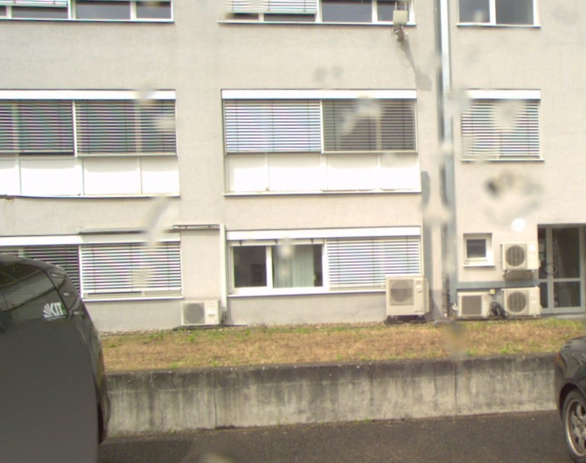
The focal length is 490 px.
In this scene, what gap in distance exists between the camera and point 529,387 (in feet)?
16.6

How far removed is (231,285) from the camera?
11.3m

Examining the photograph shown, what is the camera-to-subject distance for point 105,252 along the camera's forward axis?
39.3 feet

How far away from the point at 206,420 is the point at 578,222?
917cm

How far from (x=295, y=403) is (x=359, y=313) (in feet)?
18.5

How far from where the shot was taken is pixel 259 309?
435 inches

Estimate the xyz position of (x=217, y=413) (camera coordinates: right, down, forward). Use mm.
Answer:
(-799, 2001, 5481)

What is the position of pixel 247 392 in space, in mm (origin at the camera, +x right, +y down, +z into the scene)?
(-482, 1773, 5462)

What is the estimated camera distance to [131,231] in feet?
38.0

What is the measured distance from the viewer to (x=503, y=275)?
10000mm

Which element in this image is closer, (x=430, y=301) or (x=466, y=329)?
(x=466, y=329)

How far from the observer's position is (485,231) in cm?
1058

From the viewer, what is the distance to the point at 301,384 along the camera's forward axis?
17.6 ft

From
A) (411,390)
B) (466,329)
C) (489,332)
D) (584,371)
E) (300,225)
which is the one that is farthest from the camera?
(300,225)

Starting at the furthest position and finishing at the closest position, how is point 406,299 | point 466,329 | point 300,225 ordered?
point 300,225 > point 406,299 > point 466,329

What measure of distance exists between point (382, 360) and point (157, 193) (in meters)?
7.14

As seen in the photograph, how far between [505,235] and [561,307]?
14.7 ft

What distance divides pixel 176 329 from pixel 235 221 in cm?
265

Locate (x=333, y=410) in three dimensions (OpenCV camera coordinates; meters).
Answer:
(0.45, 1.98, 5.29)

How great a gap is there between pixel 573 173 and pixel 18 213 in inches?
476

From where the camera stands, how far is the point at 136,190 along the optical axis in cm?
1183

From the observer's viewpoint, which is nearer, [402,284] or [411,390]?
[411,390]

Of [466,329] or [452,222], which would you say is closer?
[466,329]
